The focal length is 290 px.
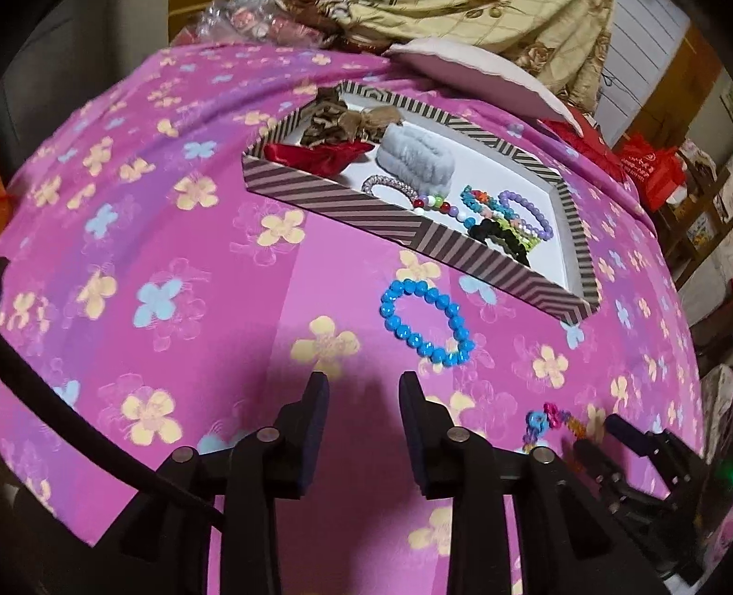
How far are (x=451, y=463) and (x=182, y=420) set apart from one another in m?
0.145

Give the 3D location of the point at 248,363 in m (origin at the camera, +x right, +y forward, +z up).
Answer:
(-0.069, 0.157, -0.038)

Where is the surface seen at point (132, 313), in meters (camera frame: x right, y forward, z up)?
(-0.160, 0.149, -0.009)

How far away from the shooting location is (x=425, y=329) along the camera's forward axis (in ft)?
0.629

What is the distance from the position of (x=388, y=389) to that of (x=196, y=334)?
12.4cm

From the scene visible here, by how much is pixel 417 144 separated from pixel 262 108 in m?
0.216

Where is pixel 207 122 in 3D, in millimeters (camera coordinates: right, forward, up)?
(-189, 258, 210)

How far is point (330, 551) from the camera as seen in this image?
11.2cm

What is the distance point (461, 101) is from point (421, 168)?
35.2 cm

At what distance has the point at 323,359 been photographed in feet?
0.553

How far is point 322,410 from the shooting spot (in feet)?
0.325

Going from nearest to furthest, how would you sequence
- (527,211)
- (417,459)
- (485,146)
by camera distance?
(417,459)
(527,211)
(485,146)

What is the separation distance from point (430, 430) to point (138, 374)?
0.561ft

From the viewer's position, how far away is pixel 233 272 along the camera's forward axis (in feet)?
0.598

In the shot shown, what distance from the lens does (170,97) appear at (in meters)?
0.297

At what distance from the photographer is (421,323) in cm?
19.3

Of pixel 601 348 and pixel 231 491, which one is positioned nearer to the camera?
pixel 231 491

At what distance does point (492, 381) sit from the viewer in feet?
0.605

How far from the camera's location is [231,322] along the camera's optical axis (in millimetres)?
166

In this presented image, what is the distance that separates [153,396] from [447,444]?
163mm

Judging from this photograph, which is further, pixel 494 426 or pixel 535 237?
pixel 535 237

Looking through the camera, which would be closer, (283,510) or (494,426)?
(283,510)

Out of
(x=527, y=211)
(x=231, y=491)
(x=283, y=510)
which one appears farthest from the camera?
(x=527, y=211)
